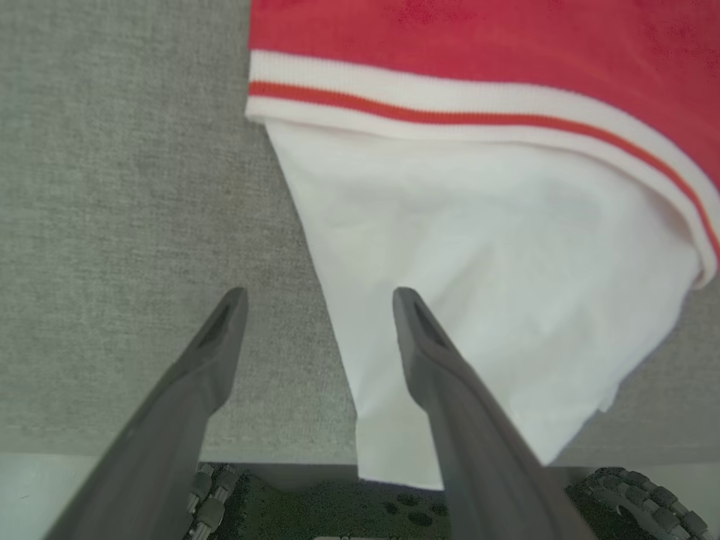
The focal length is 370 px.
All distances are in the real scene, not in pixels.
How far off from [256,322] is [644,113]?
12.7 cm

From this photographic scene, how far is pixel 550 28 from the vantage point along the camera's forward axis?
10.4 cm

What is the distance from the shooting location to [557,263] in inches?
4.64

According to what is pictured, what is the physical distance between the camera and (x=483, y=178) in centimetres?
10.5

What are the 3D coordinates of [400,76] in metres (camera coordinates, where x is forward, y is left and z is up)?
(0.095, -0.010, 0.050)

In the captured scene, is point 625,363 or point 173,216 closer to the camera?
point 173,216

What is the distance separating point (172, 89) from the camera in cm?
8.8

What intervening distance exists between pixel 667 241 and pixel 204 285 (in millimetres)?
141

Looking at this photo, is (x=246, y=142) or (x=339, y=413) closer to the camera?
(x=246, y=142)

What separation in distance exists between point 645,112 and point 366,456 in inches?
5.39

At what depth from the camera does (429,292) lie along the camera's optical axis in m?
0.116

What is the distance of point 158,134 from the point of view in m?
0.090

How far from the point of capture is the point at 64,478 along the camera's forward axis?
0.386ft

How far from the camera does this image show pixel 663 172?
109mm

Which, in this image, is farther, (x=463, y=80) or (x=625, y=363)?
(x=625, y=363)

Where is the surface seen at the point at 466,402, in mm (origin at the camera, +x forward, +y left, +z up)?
(73, -20, -25)

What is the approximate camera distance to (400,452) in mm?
131

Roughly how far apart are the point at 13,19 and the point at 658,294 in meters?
0.201

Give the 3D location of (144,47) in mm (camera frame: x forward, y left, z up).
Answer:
(85, 55, 57)

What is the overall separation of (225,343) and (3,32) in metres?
0.098

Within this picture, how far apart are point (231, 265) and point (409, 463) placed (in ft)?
0.307
